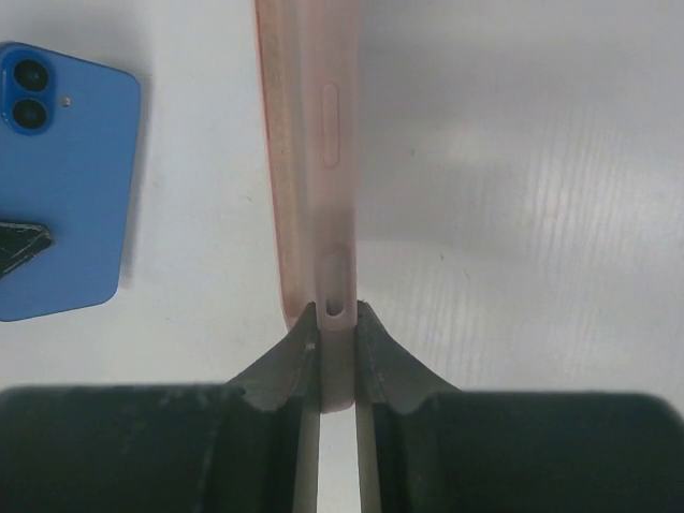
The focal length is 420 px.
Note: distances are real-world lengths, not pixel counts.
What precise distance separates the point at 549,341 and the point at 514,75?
138 mm

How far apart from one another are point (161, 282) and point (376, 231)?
16.0 centimetres

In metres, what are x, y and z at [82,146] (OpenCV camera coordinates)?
(-0.149, -0.063, 0.237)

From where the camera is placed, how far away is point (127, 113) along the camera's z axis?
0.256 m

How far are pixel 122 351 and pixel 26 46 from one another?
0.209 meters

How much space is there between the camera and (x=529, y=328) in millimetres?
226

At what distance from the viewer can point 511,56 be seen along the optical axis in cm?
20.0

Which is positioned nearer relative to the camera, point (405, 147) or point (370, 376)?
point (370, 376)

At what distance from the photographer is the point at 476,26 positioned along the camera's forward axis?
20.2 centimetres

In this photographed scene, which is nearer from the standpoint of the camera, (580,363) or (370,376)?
(370,376)

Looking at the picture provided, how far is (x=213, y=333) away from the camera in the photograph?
0.951 feet

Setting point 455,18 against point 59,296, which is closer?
point 455,18

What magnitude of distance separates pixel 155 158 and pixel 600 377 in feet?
0.970

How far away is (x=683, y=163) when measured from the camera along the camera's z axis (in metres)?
0.179

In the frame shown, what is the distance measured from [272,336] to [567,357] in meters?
0.175

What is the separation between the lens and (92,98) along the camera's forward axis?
234 millimetres

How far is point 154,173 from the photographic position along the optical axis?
0.913ft

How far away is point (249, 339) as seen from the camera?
0.282 m

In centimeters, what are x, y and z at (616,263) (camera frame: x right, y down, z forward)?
(13.4, 0.3, 20.2)

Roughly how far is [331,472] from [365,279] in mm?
141

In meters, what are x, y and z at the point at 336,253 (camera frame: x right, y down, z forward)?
(-0.002, -0.001, 0.119)

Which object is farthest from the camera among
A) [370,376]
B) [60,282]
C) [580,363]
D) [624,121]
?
[60,282]

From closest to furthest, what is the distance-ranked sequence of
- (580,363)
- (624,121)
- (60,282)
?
(624,121), (580,363), (60,282)
